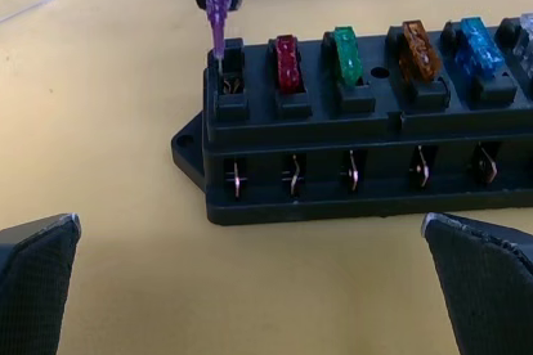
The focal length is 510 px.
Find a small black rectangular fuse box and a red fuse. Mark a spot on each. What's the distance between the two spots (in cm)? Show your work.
Small black rectangular fuse box: at (456, 117), depth ≈ 12.2 cm
Red fuse: at (290, 85), depth ≈ 12.7 cm
Offset in the image plane ≈ 4.0 cm
Depth offset = 12.7 − 12.2 = 0.5 cm
Distance = √(offset in the image plane² + depth offset²) = √(4.0² + 0.5²) = 4.0 cm
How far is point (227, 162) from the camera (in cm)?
13.2
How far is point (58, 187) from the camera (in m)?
0.16
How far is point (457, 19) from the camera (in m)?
0.19
